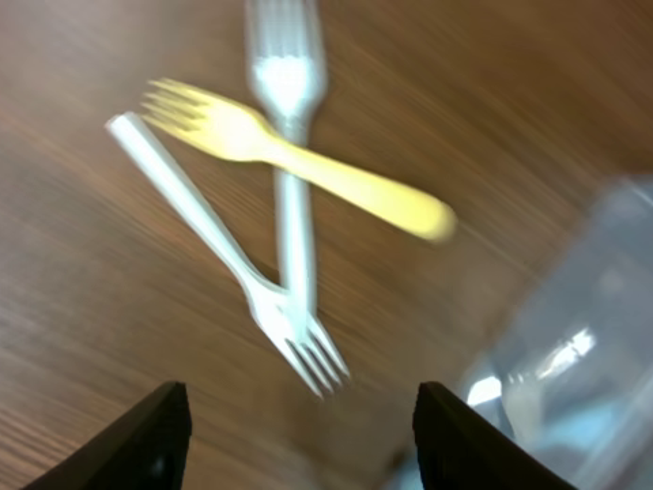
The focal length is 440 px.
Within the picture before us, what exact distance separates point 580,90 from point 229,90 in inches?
7.36

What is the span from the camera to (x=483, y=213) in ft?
0.810

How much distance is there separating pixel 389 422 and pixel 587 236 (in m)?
0.158

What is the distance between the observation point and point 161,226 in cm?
21.7

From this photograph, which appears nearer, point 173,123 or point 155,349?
point 173,123

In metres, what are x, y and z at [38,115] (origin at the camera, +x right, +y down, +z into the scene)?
(-0.133, -0.060, 0.197)

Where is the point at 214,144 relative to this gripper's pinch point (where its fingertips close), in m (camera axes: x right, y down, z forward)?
(-0.048, -0.081, 0.112)

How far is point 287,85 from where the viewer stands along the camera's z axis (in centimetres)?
20.1

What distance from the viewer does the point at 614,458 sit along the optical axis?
298 millimetres

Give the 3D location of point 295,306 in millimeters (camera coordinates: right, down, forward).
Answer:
(-16, 32, 228)

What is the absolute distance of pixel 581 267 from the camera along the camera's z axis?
0.868 ft

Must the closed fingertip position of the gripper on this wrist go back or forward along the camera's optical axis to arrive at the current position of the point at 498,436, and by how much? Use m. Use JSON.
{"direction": "back", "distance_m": 0.025}

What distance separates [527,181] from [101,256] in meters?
0.229

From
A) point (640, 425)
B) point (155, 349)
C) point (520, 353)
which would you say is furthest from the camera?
point (640, 425)

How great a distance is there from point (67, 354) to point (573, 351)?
29.0cm

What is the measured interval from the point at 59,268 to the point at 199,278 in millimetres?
68

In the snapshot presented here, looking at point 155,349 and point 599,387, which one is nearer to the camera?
point 155,349

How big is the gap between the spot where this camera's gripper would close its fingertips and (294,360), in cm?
15.2

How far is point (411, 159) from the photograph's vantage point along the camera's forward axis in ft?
0.767

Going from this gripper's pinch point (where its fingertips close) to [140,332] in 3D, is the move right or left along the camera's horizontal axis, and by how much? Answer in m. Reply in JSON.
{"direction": "left", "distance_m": 0.092}

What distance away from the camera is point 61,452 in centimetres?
23.0

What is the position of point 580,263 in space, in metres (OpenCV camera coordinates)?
(0.148, 0.011, 0.264)

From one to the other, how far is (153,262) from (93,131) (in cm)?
6.8

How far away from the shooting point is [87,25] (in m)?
0.194

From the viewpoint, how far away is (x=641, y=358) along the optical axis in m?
0.286

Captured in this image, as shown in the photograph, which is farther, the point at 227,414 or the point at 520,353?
the point at 520,353

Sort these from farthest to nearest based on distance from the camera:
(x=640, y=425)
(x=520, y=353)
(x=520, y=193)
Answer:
(x=640, y=425) > (x=520, y=353) > (x=520, y=193)
